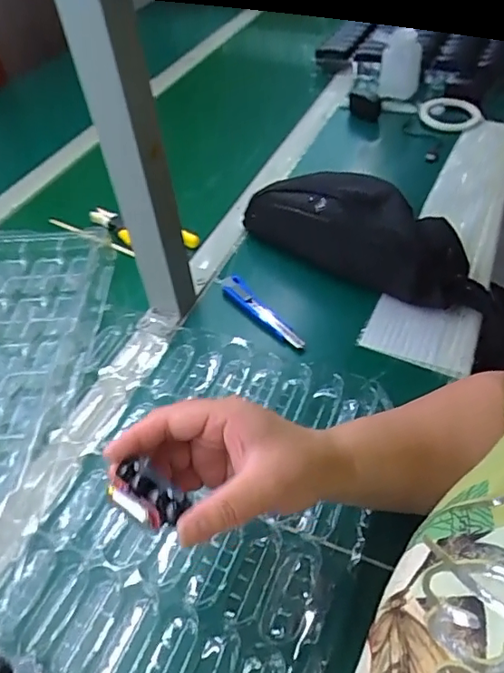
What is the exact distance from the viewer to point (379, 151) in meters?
0.766

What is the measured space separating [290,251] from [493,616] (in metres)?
0.433

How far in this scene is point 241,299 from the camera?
594mm

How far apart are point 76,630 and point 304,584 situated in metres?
0.168

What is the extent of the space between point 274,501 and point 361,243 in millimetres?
355

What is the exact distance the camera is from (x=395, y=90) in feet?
2.805

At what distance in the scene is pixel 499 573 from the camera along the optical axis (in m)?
0.254

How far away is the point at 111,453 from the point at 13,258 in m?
0.409

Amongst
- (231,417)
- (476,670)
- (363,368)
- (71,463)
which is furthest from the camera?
(363,368)

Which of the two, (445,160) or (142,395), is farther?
(445,160)

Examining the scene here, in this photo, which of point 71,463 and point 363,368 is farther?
point 363,368

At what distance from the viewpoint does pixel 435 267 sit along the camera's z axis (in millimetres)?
562

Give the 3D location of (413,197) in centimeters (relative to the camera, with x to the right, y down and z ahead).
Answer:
(20.9, -18.0, 68.4)

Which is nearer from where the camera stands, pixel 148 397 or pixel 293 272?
pixel 148 397

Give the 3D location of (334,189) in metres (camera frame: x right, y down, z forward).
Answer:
(0.094, -0.166, 0.599)

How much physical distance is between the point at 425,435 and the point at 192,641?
21.9cm

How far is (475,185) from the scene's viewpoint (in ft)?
2.341

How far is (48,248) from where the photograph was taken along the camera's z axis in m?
0.633

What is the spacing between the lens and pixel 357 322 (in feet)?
1.862

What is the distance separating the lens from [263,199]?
643 mm

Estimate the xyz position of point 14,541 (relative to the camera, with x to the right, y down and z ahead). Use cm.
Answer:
(-19.0, 16.5, 42.5)

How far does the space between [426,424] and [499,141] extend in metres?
0.577

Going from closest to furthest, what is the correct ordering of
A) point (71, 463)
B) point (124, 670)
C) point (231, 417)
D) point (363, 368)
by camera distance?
point (231, 417)
point (124, 670)
point (71, 463)
point (363, 368)
